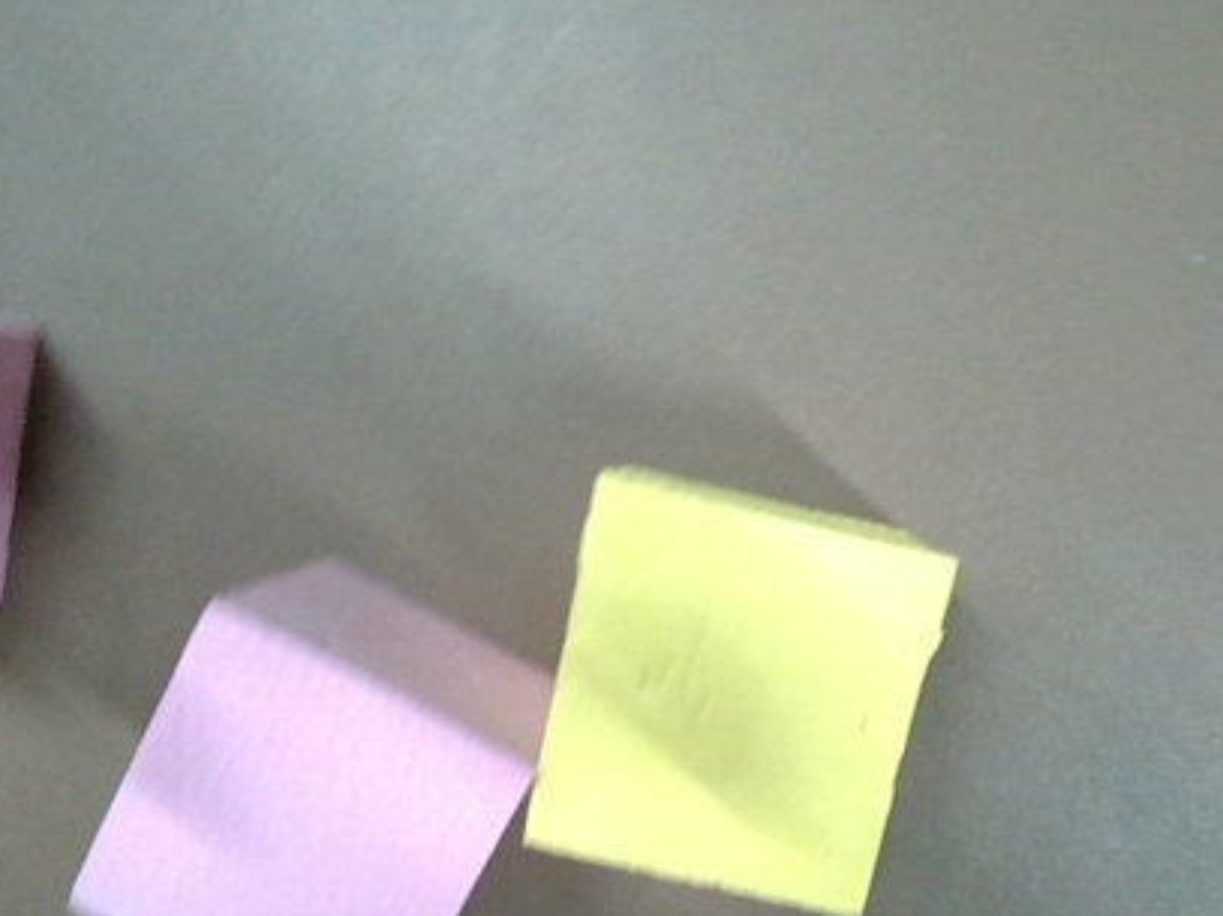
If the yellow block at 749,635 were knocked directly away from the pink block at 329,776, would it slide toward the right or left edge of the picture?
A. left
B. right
B.
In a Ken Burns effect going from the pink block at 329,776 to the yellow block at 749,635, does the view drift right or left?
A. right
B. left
A.
